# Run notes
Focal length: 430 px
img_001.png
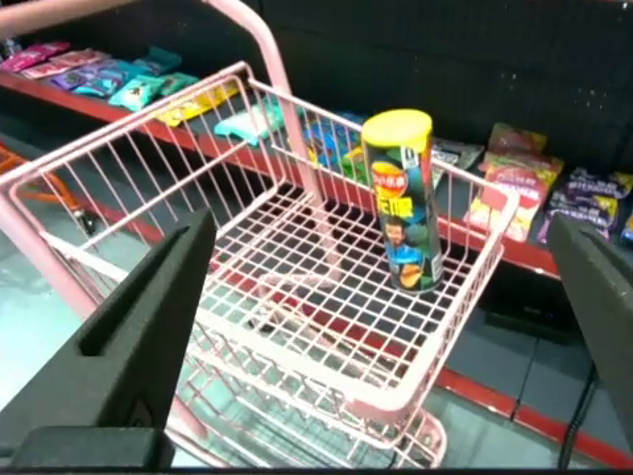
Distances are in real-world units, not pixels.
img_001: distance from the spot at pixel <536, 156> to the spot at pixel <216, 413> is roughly 911mm
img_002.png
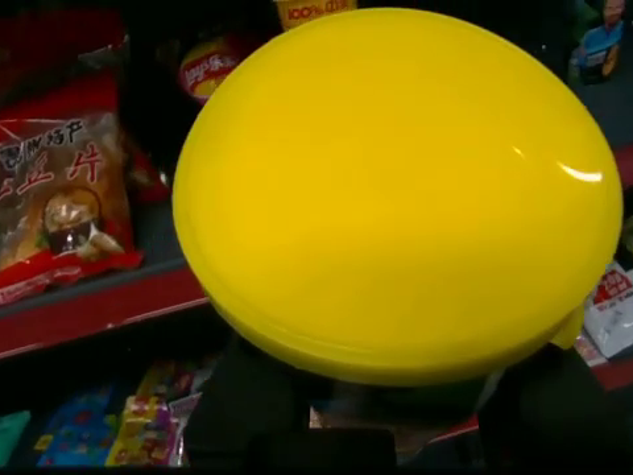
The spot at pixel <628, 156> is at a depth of 406mm.
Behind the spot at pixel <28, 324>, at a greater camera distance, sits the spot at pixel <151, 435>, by 305mm.
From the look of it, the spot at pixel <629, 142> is 406mm from the camera.
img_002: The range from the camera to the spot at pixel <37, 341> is 470mm.
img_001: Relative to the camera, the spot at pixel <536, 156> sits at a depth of 860mm.
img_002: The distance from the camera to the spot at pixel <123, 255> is 467mm.
